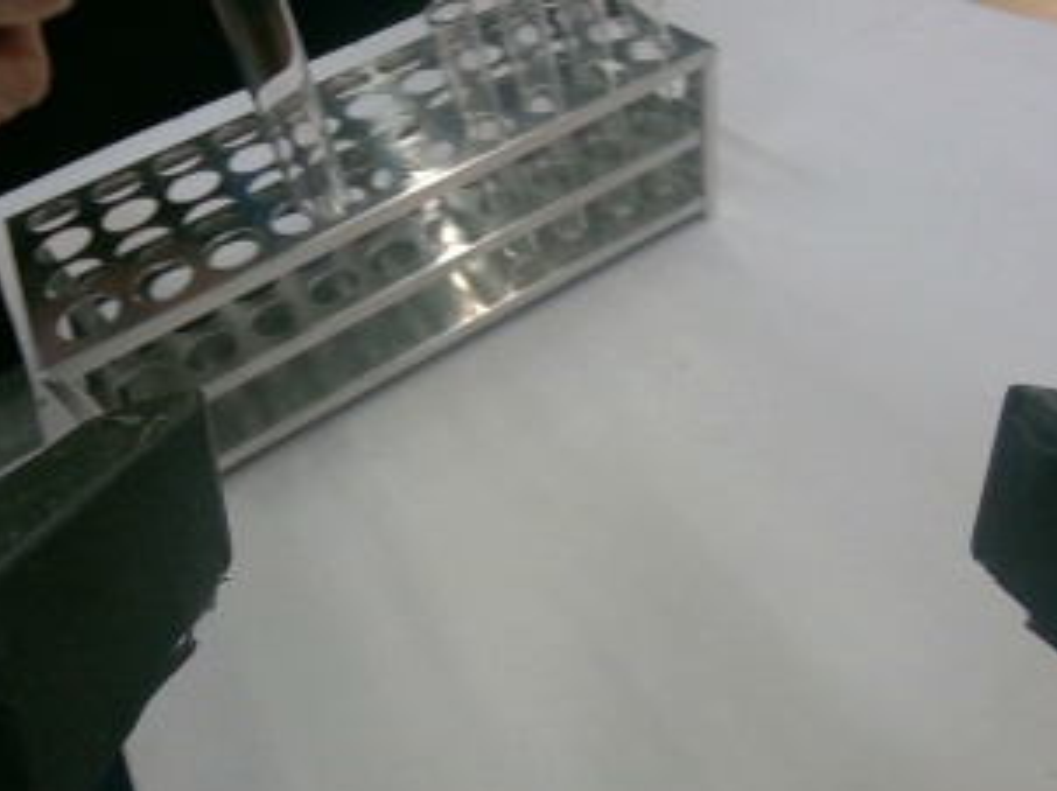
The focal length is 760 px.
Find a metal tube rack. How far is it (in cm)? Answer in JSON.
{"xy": [183, 285], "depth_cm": 22.7}
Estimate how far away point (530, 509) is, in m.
0.24
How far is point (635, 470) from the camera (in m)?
0.24
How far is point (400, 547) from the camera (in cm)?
24.0
